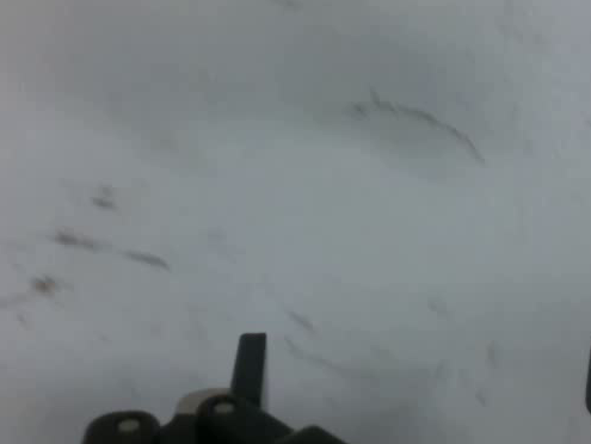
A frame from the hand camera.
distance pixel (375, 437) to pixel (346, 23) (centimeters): 16
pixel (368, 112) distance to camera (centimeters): 26
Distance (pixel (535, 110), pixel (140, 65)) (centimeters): 14
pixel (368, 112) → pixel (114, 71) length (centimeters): 9
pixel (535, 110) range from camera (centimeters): 26
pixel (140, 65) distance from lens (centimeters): 27
